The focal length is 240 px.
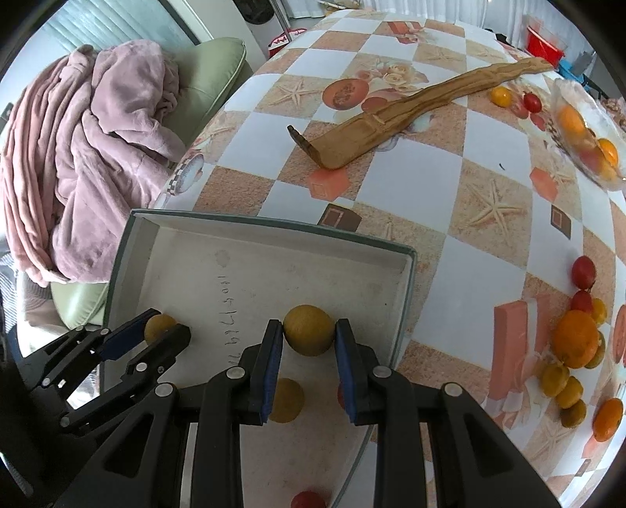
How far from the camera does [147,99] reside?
0.315 metres

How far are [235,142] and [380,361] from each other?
20.7cm

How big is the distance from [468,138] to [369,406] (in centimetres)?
19.2

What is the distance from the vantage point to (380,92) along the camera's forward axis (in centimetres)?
16.8

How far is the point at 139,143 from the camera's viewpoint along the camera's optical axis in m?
0.331

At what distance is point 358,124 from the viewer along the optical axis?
0.156 m

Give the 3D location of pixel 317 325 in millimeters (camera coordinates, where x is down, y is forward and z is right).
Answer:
(28, 112, 5)

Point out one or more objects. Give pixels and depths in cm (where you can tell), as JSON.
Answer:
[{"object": "wooden back scratcher", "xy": [411, 110], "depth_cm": 14.7}, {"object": "chequered table", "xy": [411, 188], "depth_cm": 14.1}, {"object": "similar yellow-brown fruit", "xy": [309, 330], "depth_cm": 11.1}, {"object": "red tomato", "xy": [309, 500]}]

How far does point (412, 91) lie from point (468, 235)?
0.471ft

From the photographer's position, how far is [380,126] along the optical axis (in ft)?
0.493

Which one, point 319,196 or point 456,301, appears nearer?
point 456,301

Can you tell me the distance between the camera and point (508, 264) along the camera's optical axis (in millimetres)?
112

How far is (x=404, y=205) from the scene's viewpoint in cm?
14.0

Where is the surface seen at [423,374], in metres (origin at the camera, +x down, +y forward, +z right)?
(0.061, 0.114, 0.065)

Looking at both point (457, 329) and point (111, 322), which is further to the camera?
point (111, 322)

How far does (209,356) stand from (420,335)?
0.439 feet

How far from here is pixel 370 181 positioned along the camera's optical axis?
0.494 feet

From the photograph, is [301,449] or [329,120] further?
[329,120]
